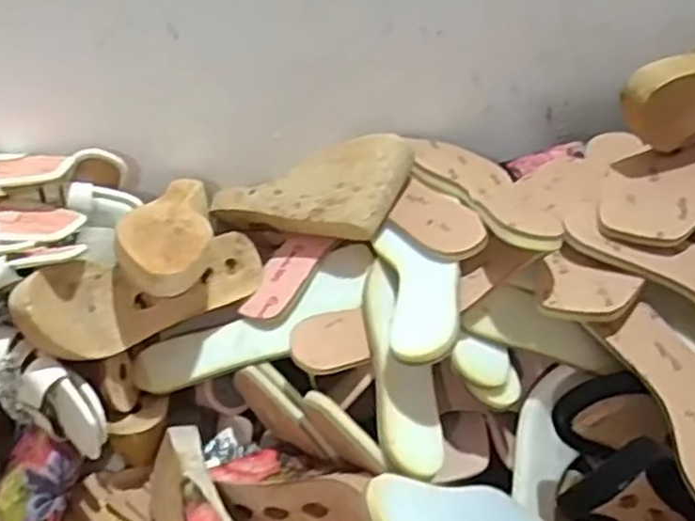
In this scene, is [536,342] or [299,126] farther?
[299,126]

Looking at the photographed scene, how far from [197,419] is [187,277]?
8.76 inches

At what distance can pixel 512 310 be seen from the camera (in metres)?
0.615

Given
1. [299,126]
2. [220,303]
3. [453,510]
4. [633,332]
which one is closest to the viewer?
[453,510]

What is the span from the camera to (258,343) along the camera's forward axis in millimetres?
644

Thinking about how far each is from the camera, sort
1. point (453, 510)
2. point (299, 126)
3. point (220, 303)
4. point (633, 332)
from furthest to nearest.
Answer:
1. point (299, 126)
2. point (220, 303)
3. point (633, 332)
4. point (453, 510)

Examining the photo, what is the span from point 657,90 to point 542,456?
311mm

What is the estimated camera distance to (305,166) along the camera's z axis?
26.53 inches

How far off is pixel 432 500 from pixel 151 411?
26.3 cm

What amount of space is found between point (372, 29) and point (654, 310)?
0.362 metres

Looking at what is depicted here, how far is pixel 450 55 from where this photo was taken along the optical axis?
0.734 metres

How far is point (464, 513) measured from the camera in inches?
21.44

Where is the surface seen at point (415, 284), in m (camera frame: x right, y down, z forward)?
(0.055, 0.020, 0.606)

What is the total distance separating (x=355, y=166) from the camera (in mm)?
648

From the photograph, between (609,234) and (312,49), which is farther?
(312,49)

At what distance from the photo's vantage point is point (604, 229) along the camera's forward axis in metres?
0.604

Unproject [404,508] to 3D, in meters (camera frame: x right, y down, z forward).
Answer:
(0.037, 0.161, 0.480)

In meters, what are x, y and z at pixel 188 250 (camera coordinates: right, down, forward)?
(-0.124, -0.008, 0.567)

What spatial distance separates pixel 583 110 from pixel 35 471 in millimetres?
644

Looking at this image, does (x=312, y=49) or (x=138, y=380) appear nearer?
(x=138, y=380)

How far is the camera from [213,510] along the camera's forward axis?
571 millimetres

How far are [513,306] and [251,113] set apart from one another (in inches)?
12.64

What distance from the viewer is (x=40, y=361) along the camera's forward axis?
0.555 metres
